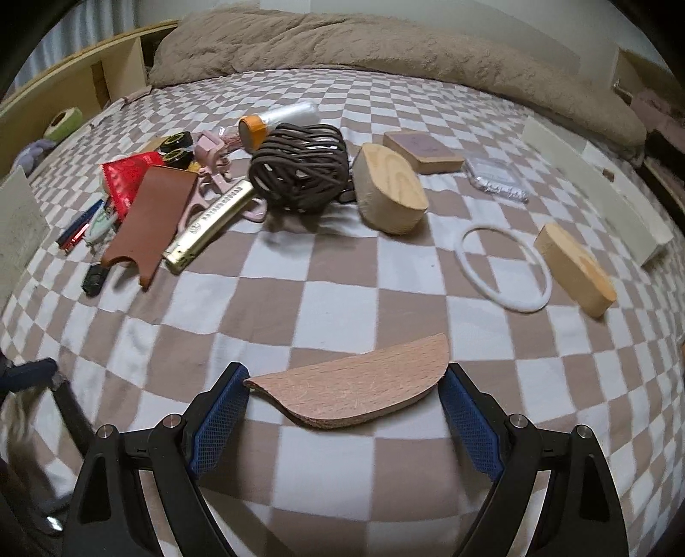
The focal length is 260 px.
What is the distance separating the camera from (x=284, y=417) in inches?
4.02

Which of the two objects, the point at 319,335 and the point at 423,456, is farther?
the point at 319,335

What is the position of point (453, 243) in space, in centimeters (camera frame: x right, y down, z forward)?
(7.4, -3.5, 16.7)

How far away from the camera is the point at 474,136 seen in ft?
0.99

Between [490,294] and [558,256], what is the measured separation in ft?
0.26

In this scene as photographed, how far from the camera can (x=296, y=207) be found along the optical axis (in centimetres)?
16.9

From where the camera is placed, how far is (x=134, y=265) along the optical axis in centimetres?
14.8

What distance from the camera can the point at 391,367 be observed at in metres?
0.10

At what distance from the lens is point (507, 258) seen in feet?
0.54

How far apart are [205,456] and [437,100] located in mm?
594

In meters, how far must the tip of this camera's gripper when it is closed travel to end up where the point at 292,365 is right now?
0.03

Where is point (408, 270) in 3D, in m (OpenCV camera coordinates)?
(0.037, -0.014, 0.150)

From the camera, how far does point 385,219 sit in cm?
15.8

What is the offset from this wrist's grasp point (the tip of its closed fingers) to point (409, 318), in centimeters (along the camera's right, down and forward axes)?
(3.1, -2.4, 0.2)

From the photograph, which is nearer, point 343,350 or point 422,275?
point 343,350

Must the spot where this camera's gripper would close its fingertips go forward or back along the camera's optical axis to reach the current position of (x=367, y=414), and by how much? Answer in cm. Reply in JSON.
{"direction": "back", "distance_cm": 3.7}

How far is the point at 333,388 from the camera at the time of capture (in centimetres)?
9.8

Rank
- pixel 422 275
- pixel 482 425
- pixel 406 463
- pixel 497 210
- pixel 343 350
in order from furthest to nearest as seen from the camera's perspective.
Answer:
pixel 497 210
pixel 422 275
pixel 343 350
pixel 406 463
pixel 482 425

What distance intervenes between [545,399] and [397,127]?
331mm

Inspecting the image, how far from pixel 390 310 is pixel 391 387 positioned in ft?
0.15

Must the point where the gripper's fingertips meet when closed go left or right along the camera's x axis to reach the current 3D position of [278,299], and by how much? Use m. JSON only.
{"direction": "left", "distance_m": 0.036}

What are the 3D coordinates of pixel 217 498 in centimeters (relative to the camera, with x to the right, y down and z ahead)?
(-5.4, 8.6, 7.7)

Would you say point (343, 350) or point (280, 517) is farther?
point (343, 350)

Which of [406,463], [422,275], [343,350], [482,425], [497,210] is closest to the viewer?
[482,425]

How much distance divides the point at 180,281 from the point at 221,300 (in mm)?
36

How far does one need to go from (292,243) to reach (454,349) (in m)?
0.11

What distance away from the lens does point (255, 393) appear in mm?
107
